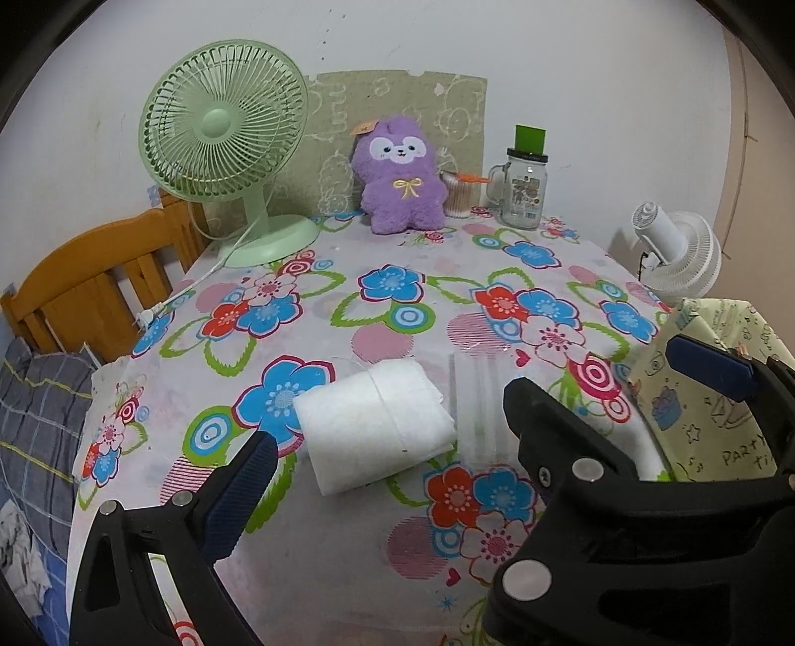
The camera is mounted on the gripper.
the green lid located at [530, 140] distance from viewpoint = 38.5 cm
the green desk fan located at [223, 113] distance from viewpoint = 21.6 cm
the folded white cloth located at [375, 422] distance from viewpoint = 17.7 cm
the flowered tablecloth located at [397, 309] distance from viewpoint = 30.5 cm
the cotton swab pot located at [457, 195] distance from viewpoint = 48.7 cm
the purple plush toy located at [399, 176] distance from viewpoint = 41.3 cm
